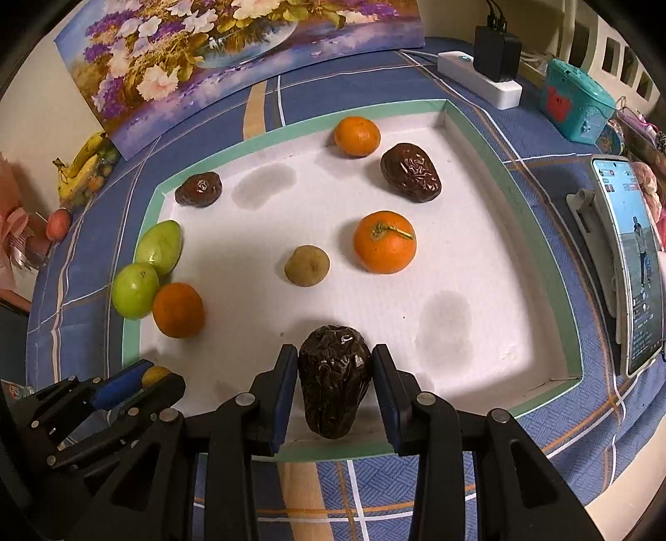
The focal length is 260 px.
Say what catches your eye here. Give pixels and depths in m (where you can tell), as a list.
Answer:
- power strip [478, 79]
- teal box [576, 100]
- flower painting [232, 54]
- stand [598, 239]
- wrinkled dark date [334, 379]: 0.102 m

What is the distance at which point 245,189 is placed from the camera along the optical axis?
0.664ft

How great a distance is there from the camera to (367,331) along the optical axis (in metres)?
0.141

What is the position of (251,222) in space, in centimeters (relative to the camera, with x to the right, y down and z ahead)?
(-6.2, -4.9, 18.7)

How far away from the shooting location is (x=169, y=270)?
0.180 m

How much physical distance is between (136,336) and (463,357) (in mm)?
234

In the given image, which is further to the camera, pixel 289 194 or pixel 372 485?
pixel 289 194

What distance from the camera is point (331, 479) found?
0.383 feet

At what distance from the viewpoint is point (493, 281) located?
5.26 inches

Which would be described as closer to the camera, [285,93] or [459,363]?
[459,363]

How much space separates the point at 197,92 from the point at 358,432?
489 mm

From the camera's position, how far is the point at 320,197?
0.181m

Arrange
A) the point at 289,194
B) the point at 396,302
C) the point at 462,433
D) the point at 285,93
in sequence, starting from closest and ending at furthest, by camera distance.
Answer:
the point at 462,433 → the point at 396,302 → the point at 289,194 → the point at 285,93

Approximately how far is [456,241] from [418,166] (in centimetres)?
5.4

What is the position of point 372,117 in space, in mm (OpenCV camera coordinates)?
(34, -142, 180)

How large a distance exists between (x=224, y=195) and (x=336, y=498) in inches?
9.76

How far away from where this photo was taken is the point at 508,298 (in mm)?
128

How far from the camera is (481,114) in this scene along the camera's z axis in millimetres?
177
